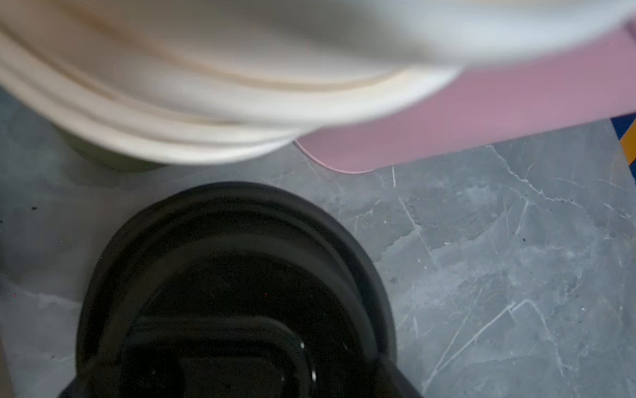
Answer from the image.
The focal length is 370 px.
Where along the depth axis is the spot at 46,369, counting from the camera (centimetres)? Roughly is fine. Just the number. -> 13
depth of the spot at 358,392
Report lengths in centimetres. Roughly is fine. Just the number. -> 9
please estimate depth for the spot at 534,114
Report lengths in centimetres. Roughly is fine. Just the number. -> 13
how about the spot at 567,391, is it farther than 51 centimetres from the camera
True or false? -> False
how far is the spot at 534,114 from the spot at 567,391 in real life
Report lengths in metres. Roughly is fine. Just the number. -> 0.27
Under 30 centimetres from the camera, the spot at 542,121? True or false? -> True
